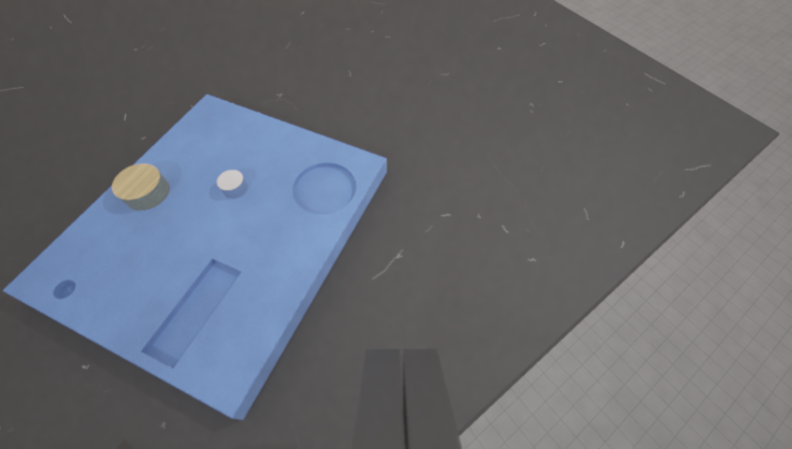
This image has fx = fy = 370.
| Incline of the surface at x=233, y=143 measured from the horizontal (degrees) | 0 |
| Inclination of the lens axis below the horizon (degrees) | 60 |
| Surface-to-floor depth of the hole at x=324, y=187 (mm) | 4 |
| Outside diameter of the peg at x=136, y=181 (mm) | 25 |
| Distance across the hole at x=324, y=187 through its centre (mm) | 38 |
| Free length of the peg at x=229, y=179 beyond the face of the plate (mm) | 9 |
